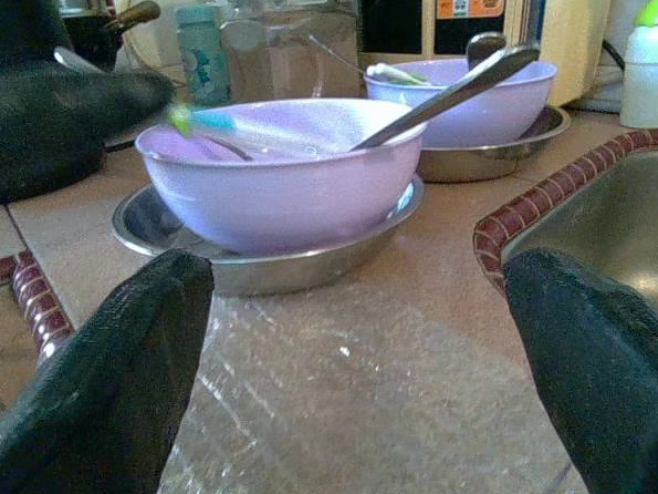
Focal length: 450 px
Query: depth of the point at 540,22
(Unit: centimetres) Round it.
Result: It's 36 centimetres away.
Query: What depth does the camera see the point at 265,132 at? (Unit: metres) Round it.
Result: 0.28 metres.
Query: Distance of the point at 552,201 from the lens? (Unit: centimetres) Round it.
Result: Its depth is about 30 centimetres.
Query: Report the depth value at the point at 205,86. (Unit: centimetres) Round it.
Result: 62 centimetres.
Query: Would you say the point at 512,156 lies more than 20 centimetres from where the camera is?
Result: Yes.
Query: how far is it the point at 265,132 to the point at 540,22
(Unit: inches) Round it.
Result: I get 10 inches.
